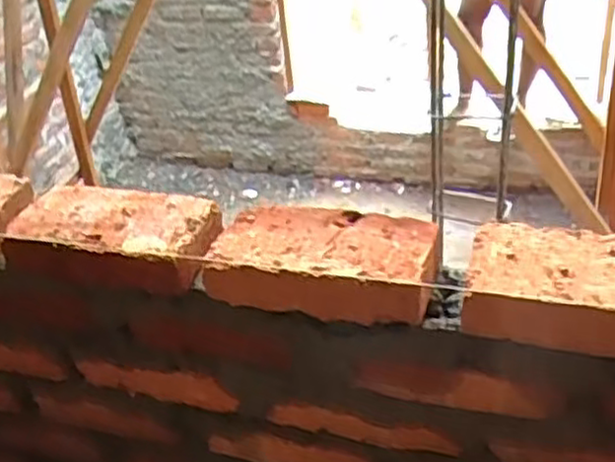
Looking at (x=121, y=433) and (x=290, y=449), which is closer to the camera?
(x=290, y=449)

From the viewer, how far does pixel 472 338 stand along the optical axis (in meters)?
0.586

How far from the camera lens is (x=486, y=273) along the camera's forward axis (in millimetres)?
573

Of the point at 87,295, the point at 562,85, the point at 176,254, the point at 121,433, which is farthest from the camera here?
the point at 562,85

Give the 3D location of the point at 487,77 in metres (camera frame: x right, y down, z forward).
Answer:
(0.453, -0.386, 1.813)

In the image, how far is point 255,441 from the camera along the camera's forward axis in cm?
76.2

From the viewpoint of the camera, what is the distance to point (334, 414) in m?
0.695

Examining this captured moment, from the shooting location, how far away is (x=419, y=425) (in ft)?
2.197

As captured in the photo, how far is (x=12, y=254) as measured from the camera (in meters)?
0.707

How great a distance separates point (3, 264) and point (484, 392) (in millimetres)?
479

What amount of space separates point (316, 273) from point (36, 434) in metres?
0.509

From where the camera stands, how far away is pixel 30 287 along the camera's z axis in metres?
0.735

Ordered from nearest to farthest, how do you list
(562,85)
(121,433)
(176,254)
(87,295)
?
(176,254) < (87,295) < (121,433) < (562,85)

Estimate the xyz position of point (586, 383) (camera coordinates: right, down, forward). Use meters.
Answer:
(0.225, 0.122, 0.578)

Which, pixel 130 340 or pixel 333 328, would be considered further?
pixel 130 340

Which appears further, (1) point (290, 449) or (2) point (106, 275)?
(1) point (290, 449)

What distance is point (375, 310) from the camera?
1.953 feet

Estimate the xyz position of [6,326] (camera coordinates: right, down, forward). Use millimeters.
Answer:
(-327, 103, 786)

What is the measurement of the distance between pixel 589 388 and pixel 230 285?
310mm

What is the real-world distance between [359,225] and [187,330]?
195 mm

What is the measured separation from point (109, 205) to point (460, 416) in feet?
1.279

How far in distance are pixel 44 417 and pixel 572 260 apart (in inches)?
24.94

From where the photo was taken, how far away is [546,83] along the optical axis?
2578 mm
